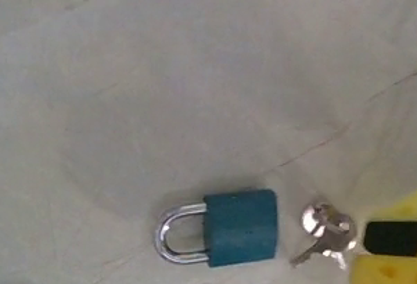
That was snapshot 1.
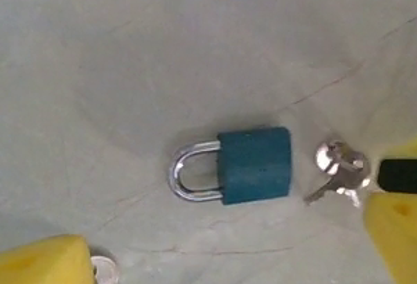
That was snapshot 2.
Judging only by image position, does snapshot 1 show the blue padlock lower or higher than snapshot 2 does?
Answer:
Lower.
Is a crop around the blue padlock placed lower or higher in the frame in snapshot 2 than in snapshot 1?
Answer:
Higher.
